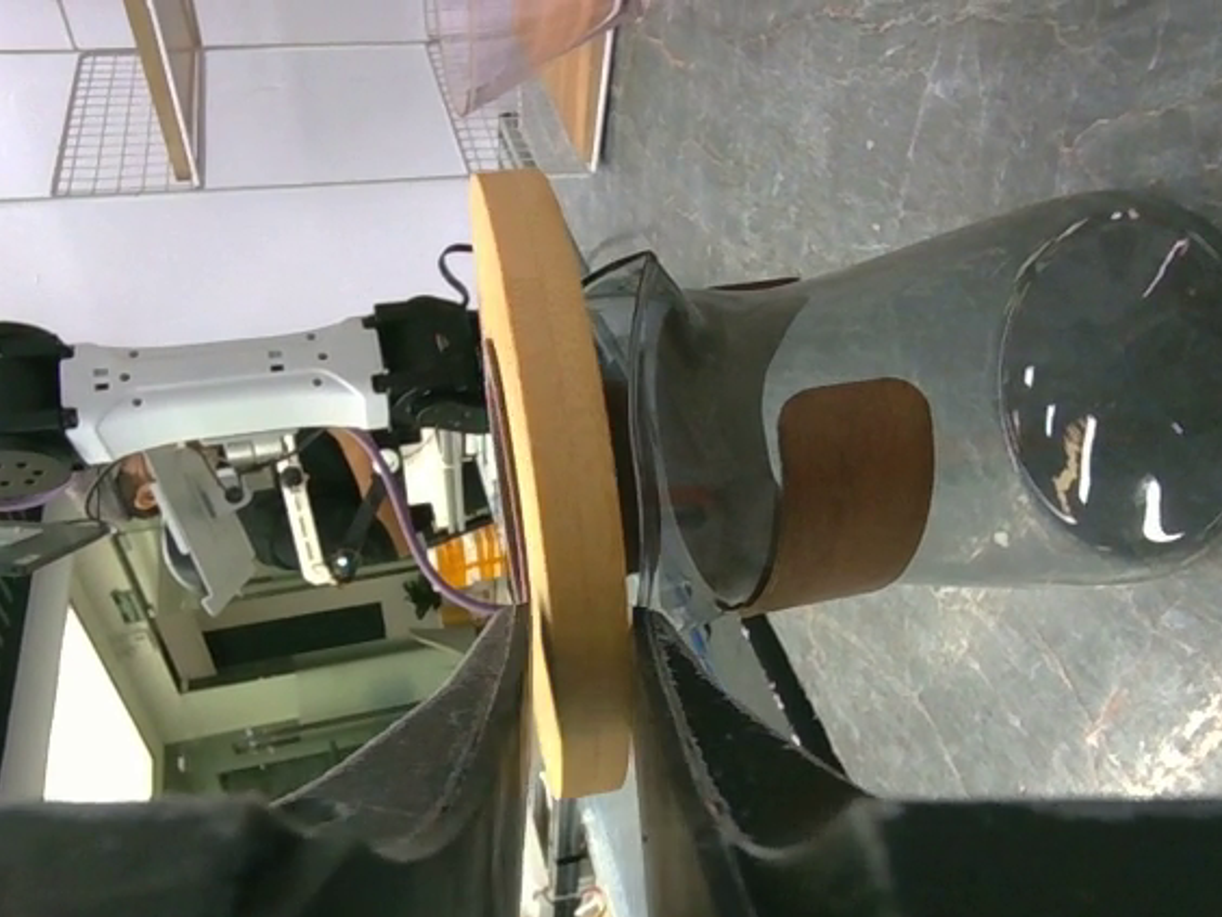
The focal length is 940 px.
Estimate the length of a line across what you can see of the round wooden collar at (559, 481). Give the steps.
Actual size: about 9.6 cm
Opposite edges: (519, 171), (600, 793)
Size in the image = sqrt((600 - 519)^2 + (793 - 171)^2) = 627 px
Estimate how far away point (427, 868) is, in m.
0.064
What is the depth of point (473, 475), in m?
1.683
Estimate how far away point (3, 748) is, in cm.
413.8
